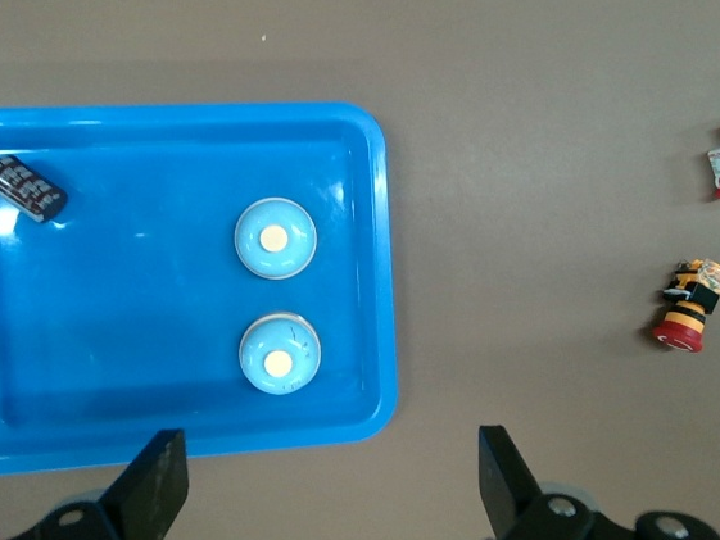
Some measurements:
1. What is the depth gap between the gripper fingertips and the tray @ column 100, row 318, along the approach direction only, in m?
0.226 meters.
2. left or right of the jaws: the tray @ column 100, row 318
Left.
